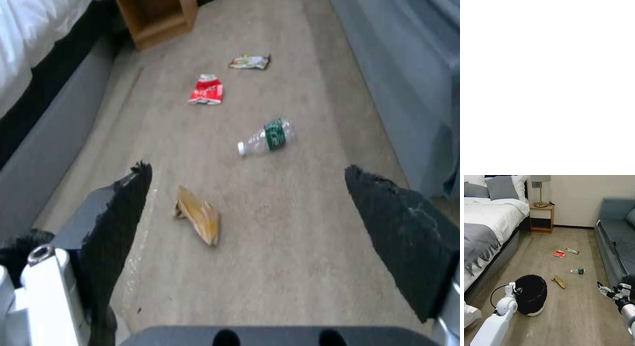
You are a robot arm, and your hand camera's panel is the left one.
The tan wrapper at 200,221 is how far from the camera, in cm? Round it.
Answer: Around 63 cm.
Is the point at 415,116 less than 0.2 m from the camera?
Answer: No.
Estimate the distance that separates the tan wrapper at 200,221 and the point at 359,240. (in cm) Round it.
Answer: Straight line: 38 cm.
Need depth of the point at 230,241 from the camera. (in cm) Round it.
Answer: 61 cm from the camera.
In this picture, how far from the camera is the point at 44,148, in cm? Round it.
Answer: That's 95 cm.
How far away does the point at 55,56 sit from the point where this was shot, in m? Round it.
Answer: About 1.07 m.
